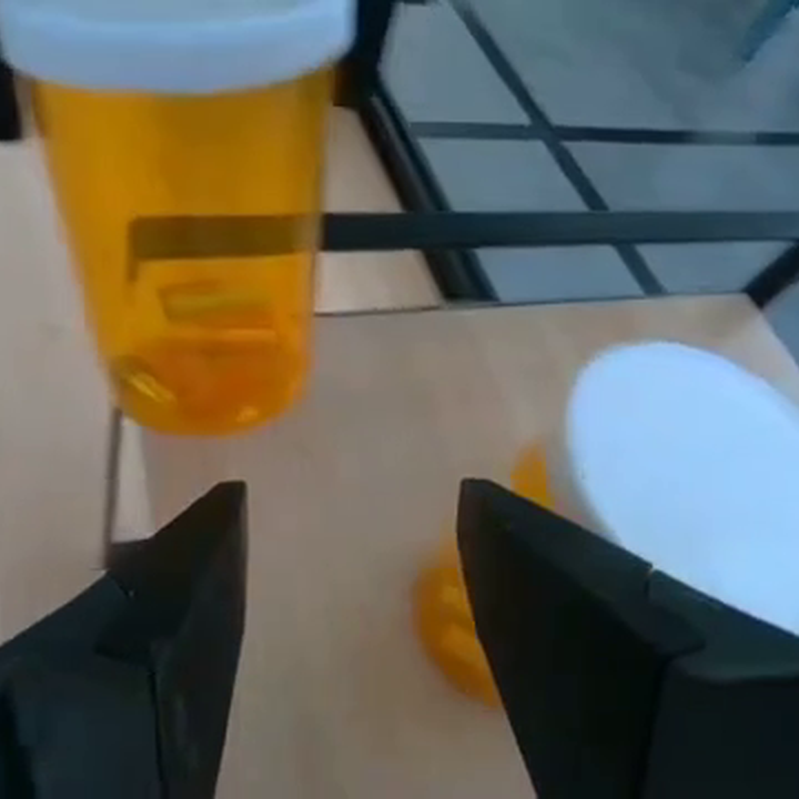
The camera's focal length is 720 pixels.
In the left-right direction, how far is the translucent orange medicine bottle from the fingers (meters)? Just the number. Count left as positive.
0.025
In the left-right direction, how far is the white cap at (107, 45) from the fingers (meters)? Just the number. Count left as positive.
0.033
in gripper-cam coordinates, is the white cap at (107, 45) an up move or a down move?
up
